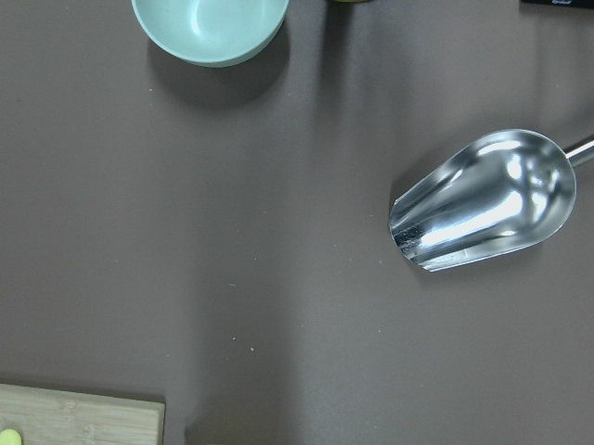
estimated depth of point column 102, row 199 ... 40.8 cm
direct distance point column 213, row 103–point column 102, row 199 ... 14.0 cm
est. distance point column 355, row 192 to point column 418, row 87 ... 11.2 cm
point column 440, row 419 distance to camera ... 38.3 cm
